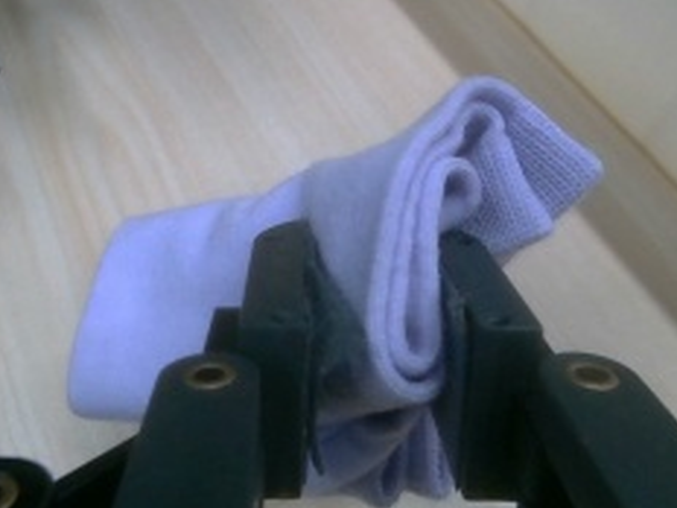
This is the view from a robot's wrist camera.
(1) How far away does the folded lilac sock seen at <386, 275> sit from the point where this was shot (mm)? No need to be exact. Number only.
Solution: 80
